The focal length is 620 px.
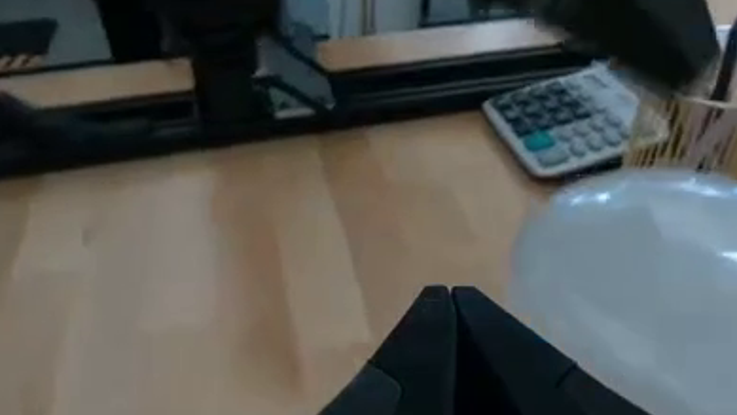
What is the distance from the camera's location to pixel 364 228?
0.425m

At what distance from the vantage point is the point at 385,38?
2.107ft

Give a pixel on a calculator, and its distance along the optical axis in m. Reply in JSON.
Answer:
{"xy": [573, 114], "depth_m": 0.497}

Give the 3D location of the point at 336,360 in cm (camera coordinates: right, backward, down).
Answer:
(-1.7, -34.1, 8.4)

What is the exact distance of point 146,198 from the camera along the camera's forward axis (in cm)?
46.0

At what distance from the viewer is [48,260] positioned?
41.0cm

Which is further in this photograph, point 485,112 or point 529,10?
point 485,112

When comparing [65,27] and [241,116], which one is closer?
[241,116]

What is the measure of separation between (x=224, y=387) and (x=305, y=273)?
0.091 metres

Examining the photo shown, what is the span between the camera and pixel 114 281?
394 mm

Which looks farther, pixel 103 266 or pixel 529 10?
pixel 103 266

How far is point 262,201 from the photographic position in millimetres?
452

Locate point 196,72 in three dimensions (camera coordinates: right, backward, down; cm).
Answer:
(-13.6, -49.1, -10.7)

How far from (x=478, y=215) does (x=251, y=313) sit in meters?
0.170

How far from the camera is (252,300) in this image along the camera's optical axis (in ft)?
1.237

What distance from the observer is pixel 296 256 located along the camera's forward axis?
1.331 feet

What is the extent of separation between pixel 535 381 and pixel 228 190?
0.414m

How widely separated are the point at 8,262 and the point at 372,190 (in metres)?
0.248
